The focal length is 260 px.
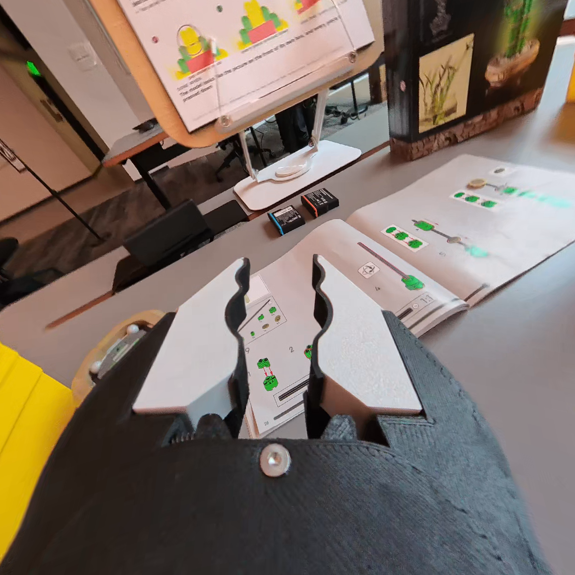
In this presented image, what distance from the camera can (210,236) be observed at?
0.428 meters

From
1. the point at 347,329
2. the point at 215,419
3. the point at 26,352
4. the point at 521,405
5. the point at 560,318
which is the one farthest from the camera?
the point at 26,352

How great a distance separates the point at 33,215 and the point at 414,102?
21.750 feet

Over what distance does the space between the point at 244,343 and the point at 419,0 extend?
402mm

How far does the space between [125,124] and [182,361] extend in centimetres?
467.3

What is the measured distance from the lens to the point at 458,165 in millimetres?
336

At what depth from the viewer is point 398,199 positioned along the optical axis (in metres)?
0.325

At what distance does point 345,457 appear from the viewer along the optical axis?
5.1 centimetres

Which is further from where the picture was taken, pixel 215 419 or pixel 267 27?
pixel 267 27

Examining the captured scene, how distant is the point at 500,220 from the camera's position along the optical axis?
252mm

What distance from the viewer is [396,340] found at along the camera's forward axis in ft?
0.271

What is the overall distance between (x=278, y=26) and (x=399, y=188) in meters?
0.258

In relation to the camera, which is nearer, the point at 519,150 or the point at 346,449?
the point at 346,449

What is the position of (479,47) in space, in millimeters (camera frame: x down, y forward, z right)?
(-288, 304, 230)

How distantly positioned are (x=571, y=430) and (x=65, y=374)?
0.455 m

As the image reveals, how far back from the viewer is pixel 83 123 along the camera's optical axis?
4516mm

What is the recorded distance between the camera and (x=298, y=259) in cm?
30.4

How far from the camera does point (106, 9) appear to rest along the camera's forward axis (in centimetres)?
28.1

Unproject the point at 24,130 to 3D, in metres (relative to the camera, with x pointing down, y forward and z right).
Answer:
(-2.800, 4.399, -4.687)

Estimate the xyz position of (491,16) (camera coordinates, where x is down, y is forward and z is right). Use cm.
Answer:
(-30.7, 28.7, 23.0)

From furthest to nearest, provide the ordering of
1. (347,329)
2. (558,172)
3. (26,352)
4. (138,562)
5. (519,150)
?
1. (26,352)
2. (519,150)
3. (558,172)
4. (347,329)
5. (138,562)
